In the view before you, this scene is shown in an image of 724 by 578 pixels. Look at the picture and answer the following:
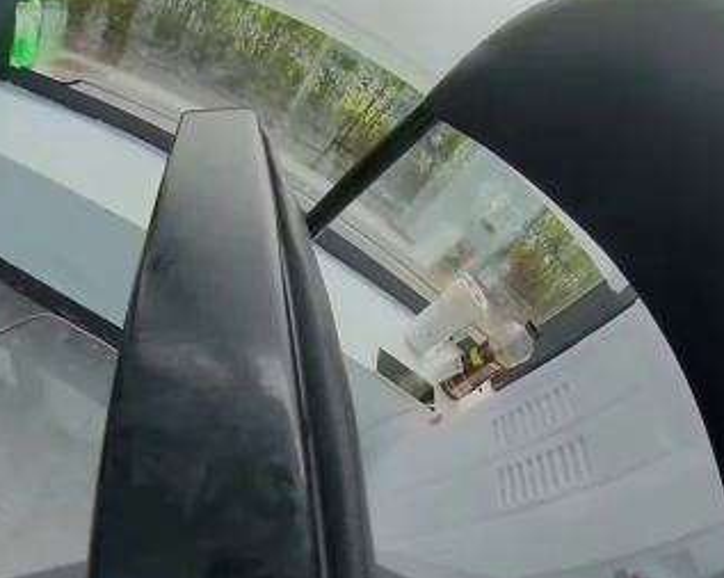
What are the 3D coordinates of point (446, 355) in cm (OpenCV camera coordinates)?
(19.2, 14.1, 79.9)

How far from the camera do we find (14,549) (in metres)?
0.277

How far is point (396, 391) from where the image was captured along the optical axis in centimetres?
66.2

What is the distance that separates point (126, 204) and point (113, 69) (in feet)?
1.609

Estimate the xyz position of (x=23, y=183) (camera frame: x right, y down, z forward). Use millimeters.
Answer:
(-590, -247, 454)

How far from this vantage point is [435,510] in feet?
1.472

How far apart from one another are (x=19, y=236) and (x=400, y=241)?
0.949 metres

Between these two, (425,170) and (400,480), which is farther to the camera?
(425,170)

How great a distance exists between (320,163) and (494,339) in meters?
0.556

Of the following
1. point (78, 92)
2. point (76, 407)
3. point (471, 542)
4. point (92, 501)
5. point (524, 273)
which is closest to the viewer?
point (471, 542)

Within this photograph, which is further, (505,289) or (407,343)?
(505,289)

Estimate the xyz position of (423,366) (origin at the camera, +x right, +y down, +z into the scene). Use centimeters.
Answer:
(14.0, 16.6, 78.1)

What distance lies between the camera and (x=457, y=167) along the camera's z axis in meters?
0.900

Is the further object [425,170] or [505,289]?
[505,289]

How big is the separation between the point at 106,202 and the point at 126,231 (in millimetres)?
67

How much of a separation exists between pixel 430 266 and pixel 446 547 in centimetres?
78.0

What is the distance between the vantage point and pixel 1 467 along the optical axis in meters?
0.349

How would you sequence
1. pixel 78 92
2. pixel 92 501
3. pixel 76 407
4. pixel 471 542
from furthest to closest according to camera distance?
pixel 78 92
pixel 76 407
pixel 92 501
pixel 471 542

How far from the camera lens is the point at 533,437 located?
0.419 m

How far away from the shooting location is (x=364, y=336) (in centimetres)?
70.9

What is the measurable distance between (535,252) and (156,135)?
1.022 m

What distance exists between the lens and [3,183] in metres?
0.448

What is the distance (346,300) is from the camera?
0.757 meters
